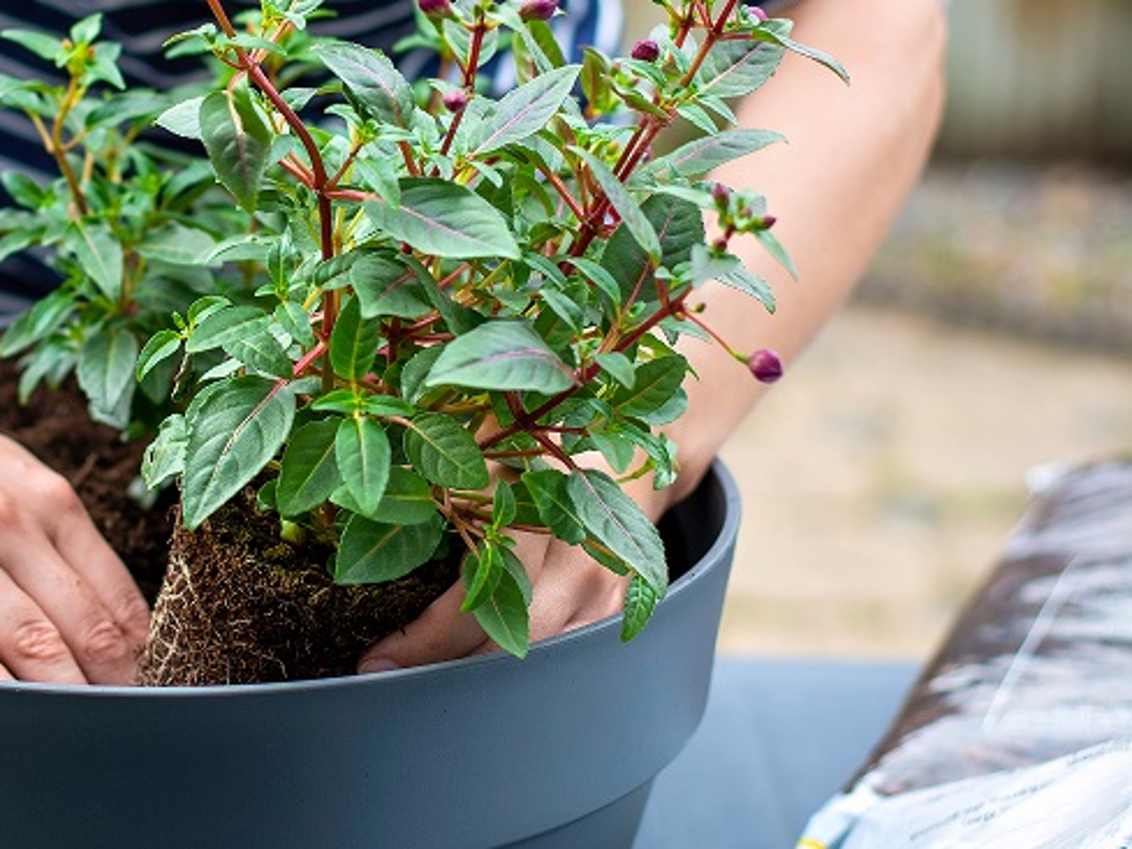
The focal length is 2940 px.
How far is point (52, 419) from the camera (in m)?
1.226
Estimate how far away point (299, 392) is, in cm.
95.7
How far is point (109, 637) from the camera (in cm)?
105.9
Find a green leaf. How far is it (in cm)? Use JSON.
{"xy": [445, 220], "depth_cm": 91.4}
